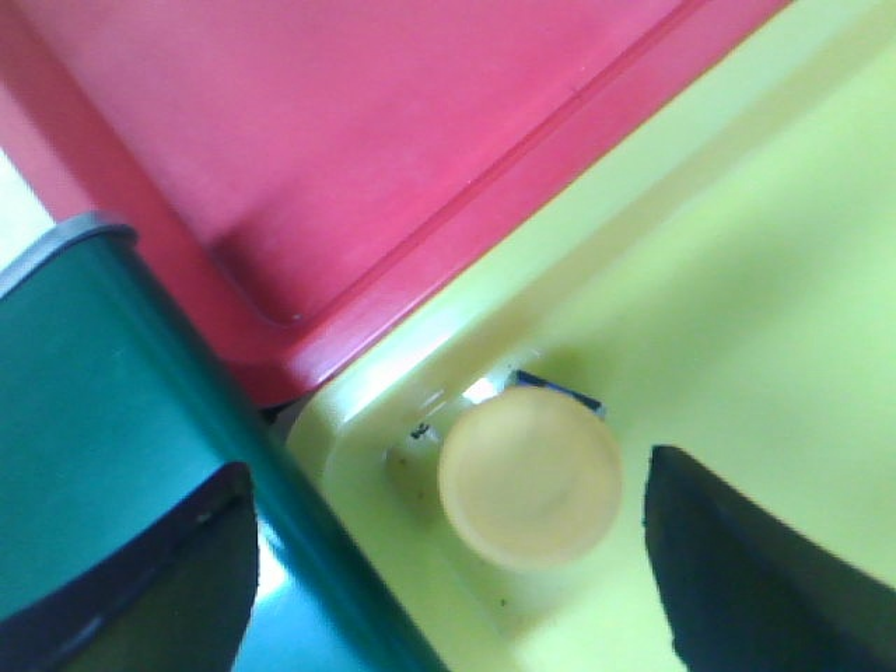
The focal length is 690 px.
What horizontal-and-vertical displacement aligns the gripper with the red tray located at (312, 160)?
4.7 cm left; 4.0 cm up
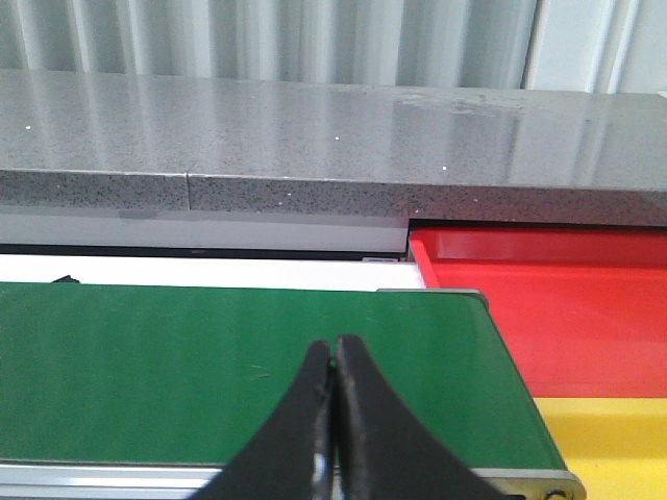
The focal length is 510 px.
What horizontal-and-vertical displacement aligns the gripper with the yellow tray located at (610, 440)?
16.6 cm right; 15.6 cm down
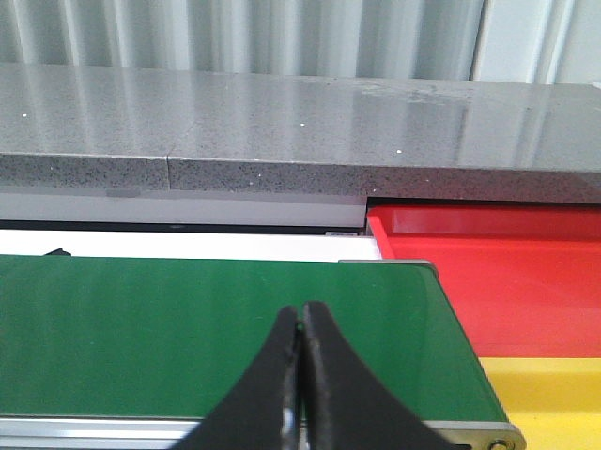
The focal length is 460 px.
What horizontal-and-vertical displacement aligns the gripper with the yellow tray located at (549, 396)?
16.7 cm right; 15.6 cm down
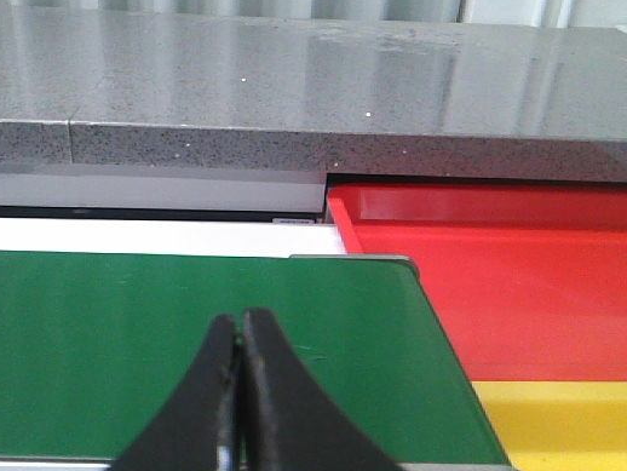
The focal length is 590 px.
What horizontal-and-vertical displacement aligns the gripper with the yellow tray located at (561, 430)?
16.6 cm right; 15.5 cm down
